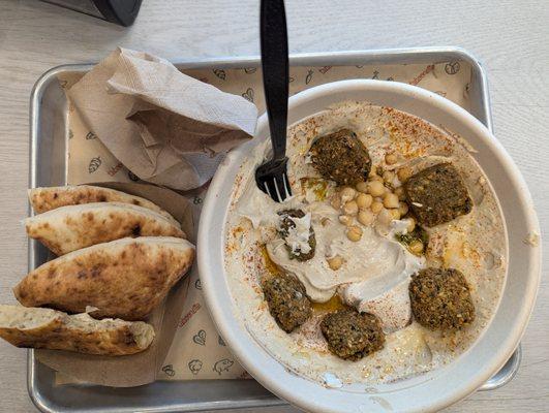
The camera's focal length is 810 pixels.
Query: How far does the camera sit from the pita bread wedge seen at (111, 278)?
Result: approximately 50.7 cm
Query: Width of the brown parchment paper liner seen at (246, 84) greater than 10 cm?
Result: yes
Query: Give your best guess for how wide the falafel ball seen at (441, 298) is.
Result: approximately 4.3 cm
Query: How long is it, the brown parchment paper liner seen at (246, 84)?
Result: approximately 35.3 cm
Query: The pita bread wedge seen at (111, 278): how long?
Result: approximately 11.3 cm
